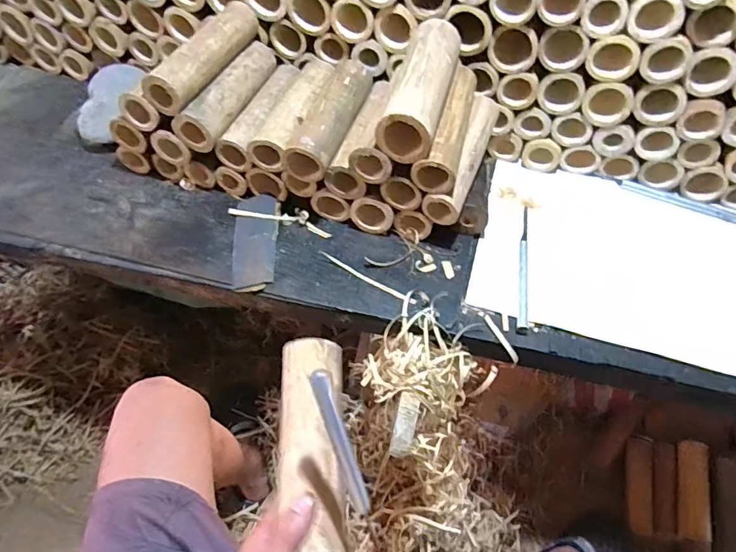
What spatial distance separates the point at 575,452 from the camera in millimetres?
1013

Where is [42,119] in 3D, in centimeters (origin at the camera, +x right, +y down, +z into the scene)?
(-47.9, -23.1, 74.2)

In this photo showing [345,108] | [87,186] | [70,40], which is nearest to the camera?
[345,108]

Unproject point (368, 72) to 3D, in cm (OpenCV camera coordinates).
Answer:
(0.1, -26.4, 63.6)

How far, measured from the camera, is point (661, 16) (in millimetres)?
509

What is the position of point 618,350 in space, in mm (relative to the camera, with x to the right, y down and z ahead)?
(274, 81, 523)

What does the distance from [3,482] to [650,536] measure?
125.0 cm

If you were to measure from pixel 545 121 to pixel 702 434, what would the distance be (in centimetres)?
80.2

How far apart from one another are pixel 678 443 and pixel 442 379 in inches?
29.98

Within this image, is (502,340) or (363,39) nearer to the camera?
(502,340)

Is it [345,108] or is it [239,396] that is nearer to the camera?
[345,108]

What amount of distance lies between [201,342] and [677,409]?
3.650ft

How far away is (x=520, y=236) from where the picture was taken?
612 millimetres

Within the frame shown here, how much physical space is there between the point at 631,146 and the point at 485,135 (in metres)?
0.204

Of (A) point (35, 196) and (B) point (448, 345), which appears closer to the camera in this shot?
(B) point (448, 345)

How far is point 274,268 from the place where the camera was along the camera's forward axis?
1.880 feet

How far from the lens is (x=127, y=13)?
697mm

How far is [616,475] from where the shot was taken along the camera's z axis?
39.23 inches

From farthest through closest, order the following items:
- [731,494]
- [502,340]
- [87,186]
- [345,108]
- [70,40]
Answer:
[731,494], [70,40], [87,186], [345,108], [502,340]

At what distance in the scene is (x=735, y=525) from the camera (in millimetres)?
923

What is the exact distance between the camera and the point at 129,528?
0.453 m

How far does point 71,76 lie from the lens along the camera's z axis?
0.806 meters

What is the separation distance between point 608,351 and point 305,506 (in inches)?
13.97
